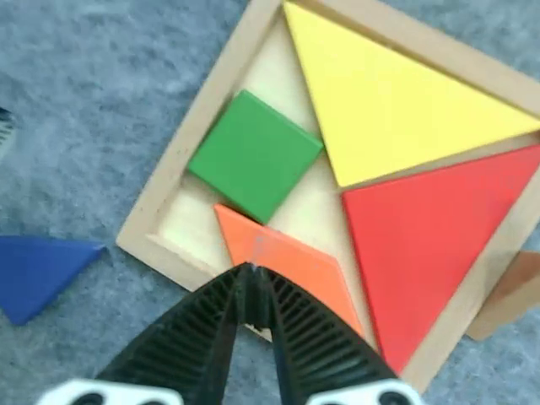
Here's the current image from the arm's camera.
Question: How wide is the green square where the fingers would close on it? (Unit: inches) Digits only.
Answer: 1.4

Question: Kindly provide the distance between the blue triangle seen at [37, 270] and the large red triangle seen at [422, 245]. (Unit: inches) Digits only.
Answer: 5.5

